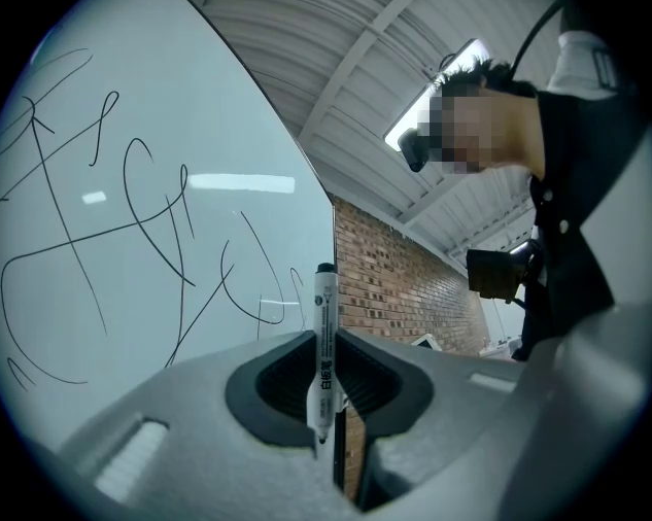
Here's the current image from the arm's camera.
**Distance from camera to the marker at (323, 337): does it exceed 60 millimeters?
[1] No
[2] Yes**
2

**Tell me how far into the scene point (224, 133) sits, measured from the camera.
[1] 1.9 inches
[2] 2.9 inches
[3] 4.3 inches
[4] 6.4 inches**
4

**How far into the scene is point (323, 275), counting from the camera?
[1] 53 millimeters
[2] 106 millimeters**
2

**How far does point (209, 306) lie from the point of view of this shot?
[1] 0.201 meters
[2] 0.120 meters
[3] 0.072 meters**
2

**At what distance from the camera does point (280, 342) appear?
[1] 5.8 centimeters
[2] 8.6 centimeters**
2

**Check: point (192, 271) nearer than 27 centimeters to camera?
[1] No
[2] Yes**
2

